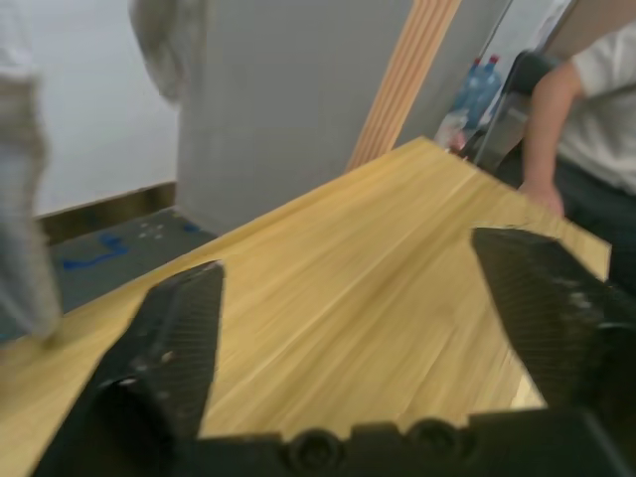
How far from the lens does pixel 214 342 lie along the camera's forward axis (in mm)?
96

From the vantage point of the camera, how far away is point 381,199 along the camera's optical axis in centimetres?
41.4

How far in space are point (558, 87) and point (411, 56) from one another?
24.02 inches

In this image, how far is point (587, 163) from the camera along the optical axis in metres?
0.891

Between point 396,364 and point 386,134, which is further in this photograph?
point 386,134

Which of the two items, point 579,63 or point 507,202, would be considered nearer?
point 507,202

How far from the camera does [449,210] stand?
0.444 m

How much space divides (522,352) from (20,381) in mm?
211

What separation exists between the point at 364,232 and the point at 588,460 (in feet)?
1.032

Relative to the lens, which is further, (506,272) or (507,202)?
(507,202)

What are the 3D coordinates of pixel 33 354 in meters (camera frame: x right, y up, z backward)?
(-0.141, -0.058, -0.191)

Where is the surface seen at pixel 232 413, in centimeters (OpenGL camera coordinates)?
(-4.5, -9.1, -20.2)

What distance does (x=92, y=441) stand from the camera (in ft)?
0.197

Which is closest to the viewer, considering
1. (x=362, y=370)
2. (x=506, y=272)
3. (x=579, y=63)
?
(x=506, y=272)

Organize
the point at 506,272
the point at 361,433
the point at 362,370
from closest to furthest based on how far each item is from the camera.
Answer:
1. the point at 361,433
2. the point at 506,272
3. the point at 362,370

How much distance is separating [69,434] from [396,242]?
12.89 inches

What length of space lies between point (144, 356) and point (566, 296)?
0.074 metres

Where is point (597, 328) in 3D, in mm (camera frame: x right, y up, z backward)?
(45, -15, -64)

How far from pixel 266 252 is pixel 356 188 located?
15.1 centimetres

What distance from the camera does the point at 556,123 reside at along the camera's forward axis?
33.44 inches

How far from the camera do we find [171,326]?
0.071 m

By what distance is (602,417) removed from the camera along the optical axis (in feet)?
0.217

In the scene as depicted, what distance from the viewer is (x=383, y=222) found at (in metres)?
0.384
